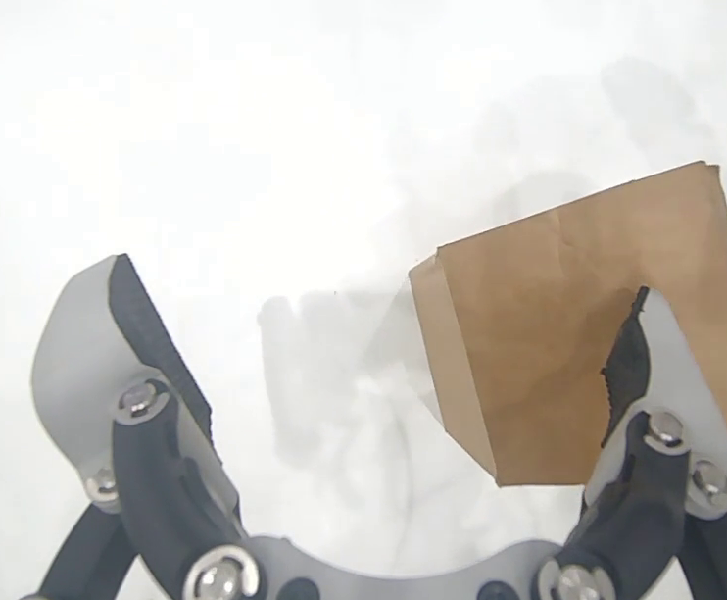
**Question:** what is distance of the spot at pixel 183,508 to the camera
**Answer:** 2.9 in

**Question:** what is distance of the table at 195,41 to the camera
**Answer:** 9.3 in

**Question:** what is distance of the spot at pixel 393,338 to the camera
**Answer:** 9.1 in

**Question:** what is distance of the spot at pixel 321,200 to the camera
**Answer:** 9.2 in

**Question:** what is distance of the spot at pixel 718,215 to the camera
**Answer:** 4.6 in

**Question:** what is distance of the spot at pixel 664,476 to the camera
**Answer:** 2.8 in

